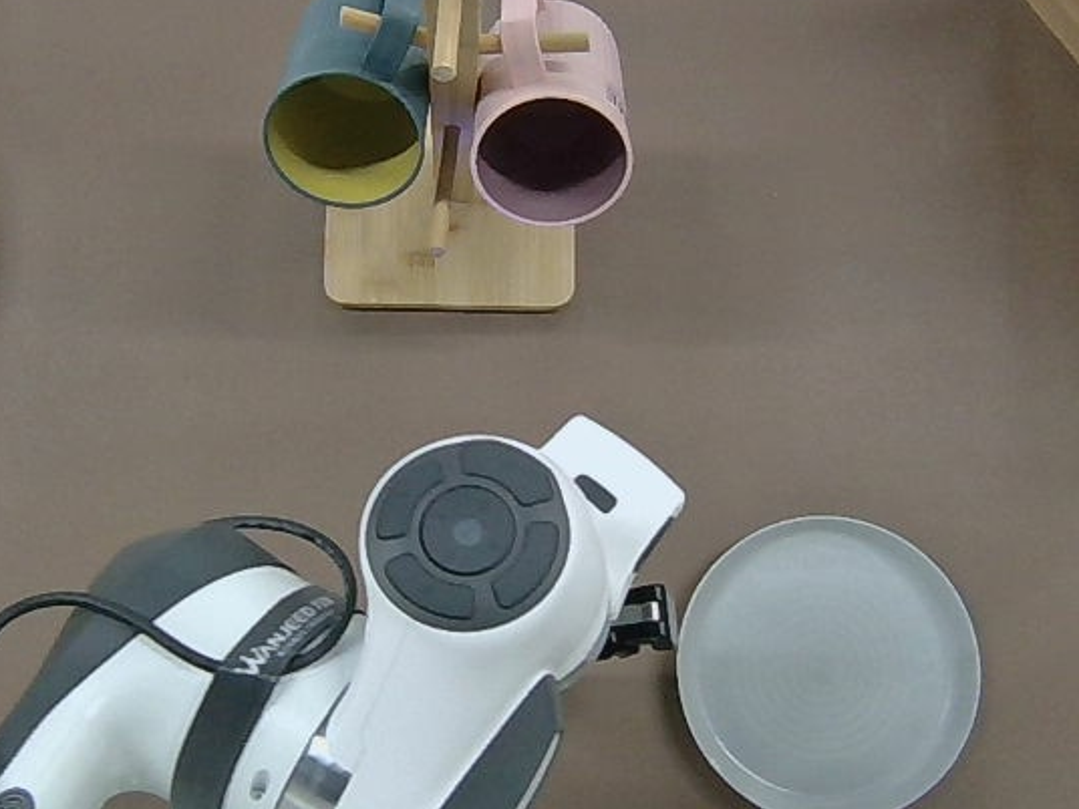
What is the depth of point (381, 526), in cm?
46.6
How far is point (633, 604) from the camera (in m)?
0.70
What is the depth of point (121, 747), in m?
0.49
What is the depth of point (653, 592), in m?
0.70
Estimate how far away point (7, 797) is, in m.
0.46
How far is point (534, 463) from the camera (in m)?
0.48
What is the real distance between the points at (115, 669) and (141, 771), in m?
0.04
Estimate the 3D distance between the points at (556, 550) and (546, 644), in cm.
4.1
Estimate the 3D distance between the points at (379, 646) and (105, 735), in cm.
10.5
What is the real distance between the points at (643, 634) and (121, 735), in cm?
28.7
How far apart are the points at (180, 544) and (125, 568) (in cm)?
2.2
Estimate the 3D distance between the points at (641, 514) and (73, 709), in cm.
25.3
